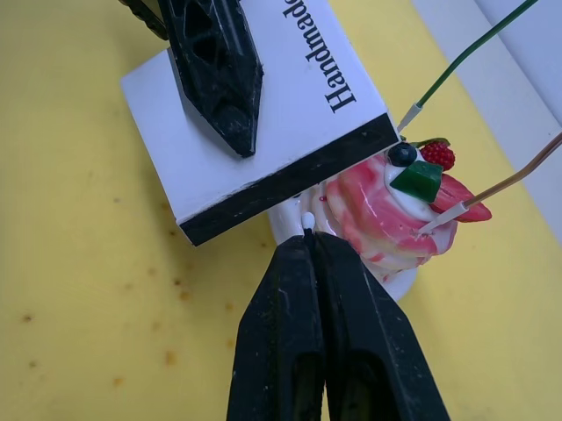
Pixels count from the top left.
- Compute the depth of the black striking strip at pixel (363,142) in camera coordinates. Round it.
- Roughly 11cm from the viewpoint.
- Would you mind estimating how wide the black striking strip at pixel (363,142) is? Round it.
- 1cm
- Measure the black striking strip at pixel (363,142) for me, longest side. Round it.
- 8cm.
